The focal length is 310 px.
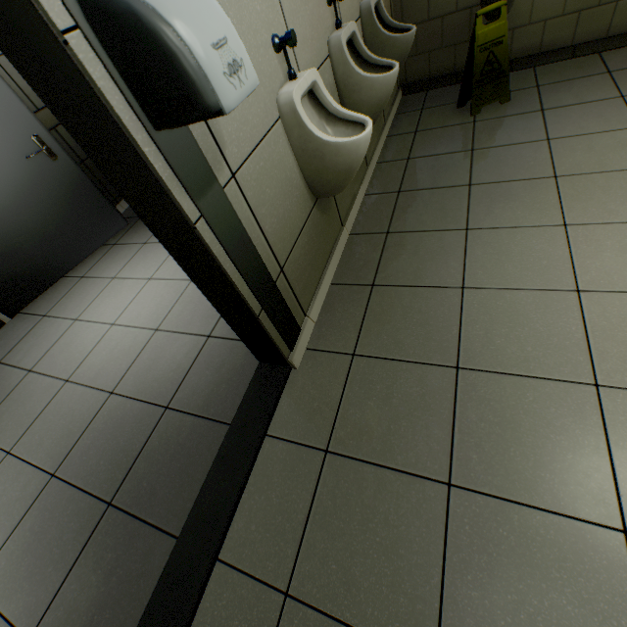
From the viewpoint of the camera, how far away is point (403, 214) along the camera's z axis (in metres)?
2.28

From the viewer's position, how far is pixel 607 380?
124cm

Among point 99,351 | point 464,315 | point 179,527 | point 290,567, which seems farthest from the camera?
point 99,351

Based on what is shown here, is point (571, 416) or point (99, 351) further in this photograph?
point (99, 351)

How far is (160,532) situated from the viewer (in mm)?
1385

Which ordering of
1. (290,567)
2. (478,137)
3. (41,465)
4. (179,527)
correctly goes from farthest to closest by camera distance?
(478,137), (41,465), (179,527), (290,567)

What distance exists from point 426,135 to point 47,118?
150 inches

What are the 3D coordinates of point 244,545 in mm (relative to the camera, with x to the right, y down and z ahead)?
(-277, 929, 1257)

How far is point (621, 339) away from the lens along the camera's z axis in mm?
1316

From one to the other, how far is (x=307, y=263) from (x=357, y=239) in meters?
0.64

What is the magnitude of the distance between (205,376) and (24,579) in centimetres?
116

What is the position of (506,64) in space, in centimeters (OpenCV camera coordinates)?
(165, -212, 267)

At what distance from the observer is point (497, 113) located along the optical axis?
278cm

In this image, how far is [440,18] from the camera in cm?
306

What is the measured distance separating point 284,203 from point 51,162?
2.87 meters

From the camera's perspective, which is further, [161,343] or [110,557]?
[161,343]

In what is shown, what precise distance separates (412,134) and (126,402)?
10.7 feet

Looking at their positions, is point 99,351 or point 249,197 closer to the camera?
point 249,197

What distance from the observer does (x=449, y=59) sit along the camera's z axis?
3.28 metres

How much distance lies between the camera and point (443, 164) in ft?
8.30

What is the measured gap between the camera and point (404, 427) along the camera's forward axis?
1355 millimetres

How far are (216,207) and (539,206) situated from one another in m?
1.94

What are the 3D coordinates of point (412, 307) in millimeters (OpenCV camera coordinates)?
(551, -35, 1738)
